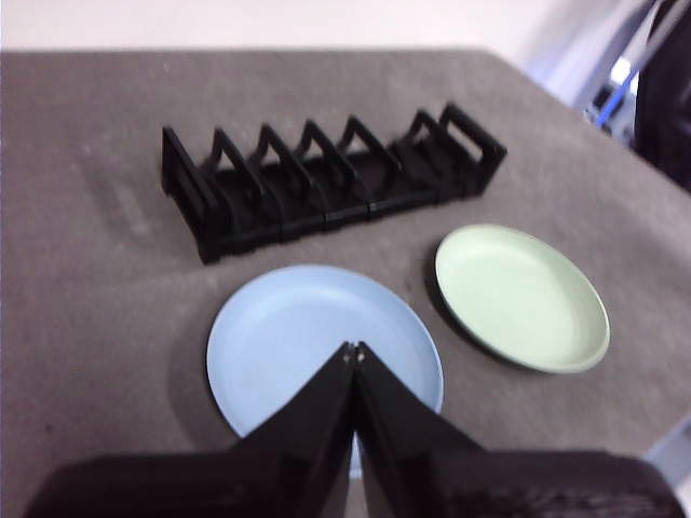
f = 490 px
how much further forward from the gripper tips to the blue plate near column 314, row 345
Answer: about 28.2 cm
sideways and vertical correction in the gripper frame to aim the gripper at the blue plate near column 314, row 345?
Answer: left 3.6 cm and down 15.7 cm
